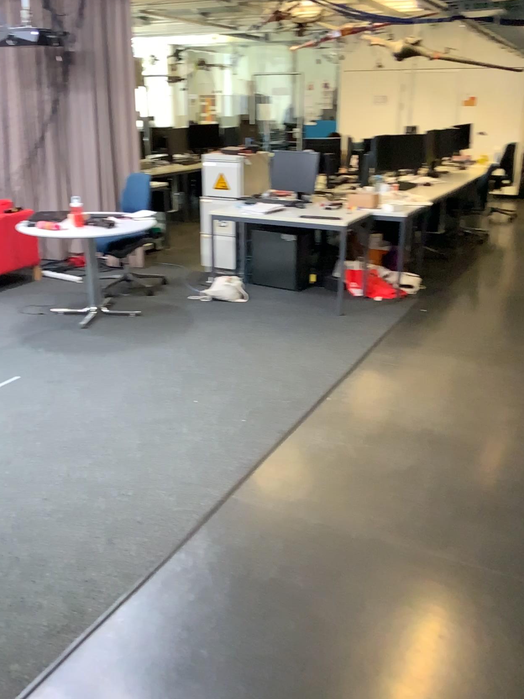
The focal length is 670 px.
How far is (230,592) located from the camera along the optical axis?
7.49ft

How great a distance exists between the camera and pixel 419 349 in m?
4.44

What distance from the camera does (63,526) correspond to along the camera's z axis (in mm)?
2613

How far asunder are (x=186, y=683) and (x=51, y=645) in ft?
1.45

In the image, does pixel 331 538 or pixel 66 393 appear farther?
pixel 66 393

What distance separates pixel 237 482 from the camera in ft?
9.63

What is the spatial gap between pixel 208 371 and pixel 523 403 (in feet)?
5.96

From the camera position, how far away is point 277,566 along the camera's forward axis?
95.0 inches

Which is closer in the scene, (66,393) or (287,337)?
(66,393)

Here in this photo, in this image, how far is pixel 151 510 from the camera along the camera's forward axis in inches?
107

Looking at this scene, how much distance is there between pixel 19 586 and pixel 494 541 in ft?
5.65

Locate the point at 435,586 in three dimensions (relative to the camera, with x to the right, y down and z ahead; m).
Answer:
(0.59, 0.81, 2.32)

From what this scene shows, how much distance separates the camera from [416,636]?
6.90ft

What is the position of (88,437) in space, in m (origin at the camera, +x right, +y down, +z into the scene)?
(-0.85, 0.43, 3.29)

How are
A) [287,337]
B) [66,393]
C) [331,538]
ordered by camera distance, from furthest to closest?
[287,337]
[66,393]
[331,538]

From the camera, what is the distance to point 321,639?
2088 mm

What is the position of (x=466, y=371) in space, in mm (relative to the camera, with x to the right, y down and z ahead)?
(1251, 135, 4102)

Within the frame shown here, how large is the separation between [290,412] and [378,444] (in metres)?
0.53

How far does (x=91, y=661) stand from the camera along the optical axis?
6.55 ft

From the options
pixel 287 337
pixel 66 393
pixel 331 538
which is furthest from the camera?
pixel 287 337

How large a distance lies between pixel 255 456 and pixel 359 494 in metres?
0.54

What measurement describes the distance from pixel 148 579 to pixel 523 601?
1264 millimetres
